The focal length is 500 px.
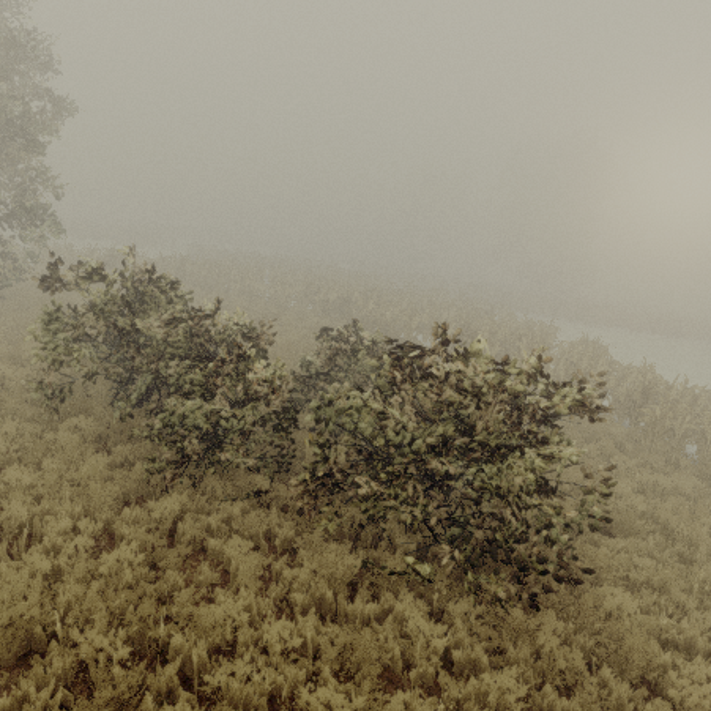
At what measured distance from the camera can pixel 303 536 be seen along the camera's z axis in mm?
7592

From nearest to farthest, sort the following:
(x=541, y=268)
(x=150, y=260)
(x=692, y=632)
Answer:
(x=692, y=632), (x=150, y=260), (x=541, y=268)

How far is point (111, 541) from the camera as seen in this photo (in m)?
7.25

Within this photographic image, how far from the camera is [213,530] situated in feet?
25.4

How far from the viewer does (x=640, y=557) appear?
9.05 meters

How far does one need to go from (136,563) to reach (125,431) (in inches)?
144

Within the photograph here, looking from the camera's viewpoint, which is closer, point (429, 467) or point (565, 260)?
point (429, 467)

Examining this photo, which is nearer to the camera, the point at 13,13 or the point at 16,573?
the point at 16,573

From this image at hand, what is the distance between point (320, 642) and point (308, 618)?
0.34 meters

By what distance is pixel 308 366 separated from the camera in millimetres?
12189

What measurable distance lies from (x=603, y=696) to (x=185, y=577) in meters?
5.11

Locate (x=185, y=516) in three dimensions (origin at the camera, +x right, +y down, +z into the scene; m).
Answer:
(-2.51, 2.32, 7.38)

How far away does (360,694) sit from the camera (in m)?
5.35

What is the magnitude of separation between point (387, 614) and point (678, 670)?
3606 millimetres

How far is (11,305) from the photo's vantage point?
17604 mm

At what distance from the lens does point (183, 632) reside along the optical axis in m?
6.02

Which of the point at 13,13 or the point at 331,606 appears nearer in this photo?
the point at 331,606

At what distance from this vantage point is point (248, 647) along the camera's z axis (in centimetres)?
583

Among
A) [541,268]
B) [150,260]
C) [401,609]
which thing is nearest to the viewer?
[401,609]

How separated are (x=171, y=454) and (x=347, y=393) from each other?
151 inches
